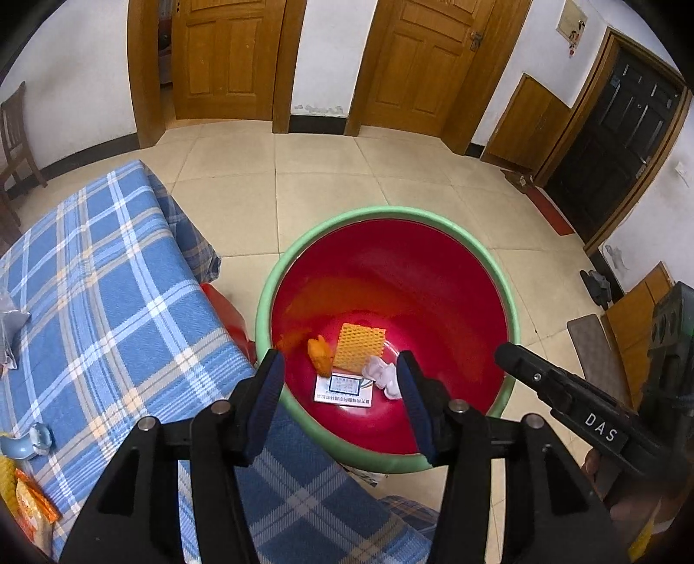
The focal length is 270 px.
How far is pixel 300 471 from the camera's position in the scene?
4.54 inches

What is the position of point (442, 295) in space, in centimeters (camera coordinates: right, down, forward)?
(12.6, 1.1, 32.6)

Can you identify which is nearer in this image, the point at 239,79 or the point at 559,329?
the point at 559,329

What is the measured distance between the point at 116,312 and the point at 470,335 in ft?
1.155

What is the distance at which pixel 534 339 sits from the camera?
898 millimetres

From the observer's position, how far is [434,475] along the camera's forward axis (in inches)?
21.61

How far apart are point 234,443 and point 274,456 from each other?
2.78 inches

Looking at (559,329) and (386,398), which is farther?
(559,329)

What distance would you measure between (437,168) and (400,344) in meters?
1.460

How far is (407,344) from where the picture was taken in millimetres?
434

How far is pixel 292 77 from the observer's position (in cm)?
111.1

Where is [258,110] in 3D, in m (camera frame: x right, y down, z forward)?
(-0.563, -1.162, 1.411)

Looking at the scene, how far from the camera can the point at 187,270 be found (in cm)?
17.4

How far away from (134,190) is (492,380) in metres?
0.418

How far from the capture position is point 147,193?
0.684ft

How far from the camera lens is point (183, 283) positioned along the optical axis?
0.164 meters

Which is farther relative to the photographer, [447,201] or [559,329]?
[447,201]

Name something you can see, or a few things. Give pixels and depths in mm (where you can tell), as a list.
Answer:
- counter (109, 282)
- red bin (434, 278): 321 mm
- printed card (343, 388): 389 mm
